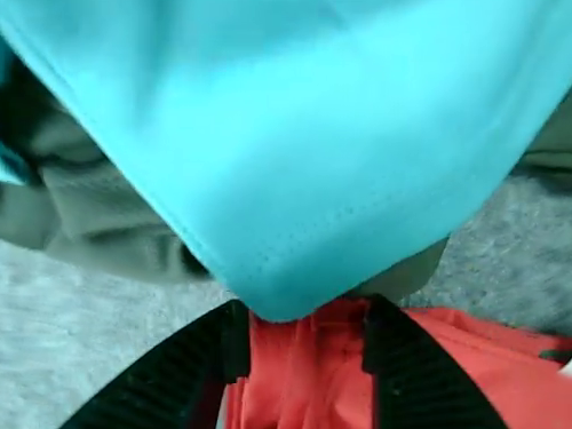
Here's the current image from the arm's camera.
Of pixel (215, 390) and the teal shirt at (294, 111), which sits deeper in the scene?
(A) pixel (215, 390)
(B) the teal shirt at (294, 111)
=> A
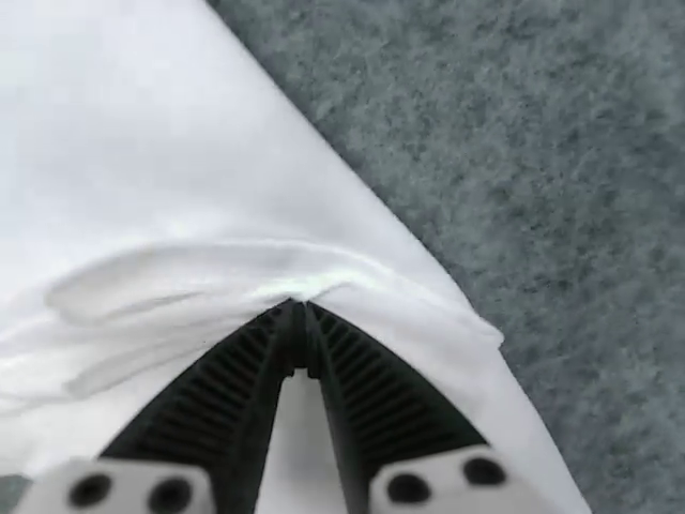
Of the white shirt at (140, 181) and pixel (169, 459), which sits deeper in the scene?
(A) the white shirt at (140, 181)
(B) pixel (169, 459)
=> A
